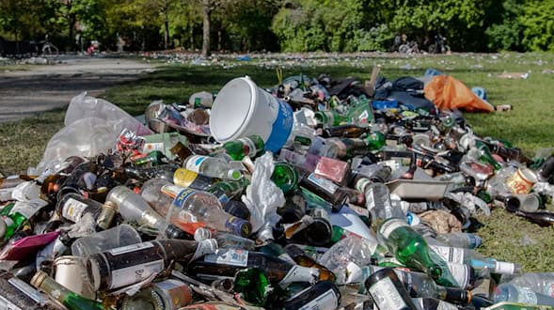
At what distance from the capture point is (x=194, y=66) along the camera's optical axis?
19017 mm

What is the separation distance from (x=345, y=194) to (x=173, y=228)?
1317 mm

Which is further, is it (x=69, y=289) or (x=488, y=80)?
(x=488, y=80)

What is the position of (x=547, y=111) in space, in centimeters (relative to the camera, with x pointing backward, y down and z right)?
(-918, -67, 416)

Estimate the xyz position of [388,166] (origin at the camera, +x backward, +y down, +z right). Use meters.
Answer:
(-4.10, 0.09, 0.78)

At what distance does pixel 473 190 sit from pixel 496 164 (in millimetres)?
672

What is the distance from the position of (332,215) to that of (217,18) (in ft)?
116

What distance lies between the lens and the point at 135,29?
43398 millimetres

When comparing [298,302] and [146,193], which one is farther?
[146,193]

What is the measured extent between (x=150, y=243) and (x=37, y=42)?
3552 cm

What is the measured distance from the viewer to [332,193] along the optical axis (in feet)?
11.2

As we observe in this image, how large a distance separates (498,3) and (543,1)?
236 centimetres

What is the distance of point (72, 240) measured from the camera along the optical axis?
2383mm

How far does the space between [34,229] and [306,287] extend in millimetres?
1366

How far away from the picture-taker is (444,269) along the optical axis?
2740mm

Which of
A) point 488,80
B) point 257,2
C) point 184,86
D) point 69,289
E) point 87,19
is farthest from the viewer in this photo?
point 87,19

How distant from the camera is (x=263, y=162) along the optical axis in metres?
3.09

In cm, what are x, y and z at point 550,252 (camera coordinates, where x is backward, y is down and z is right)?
(-347, 58, 160)

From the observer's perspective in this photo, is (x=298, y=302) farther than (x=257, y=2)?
No

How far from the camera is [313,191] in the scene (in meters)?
3.43

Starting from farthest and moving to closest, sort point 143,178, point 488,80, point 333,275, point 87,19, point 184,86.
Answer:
point 87,19 → point 488,80 → point 184,86 → point 143,178 → point 333,275

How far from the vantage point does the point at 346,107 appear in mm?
6366

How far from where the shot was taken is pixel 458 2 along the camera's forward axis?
31.8m
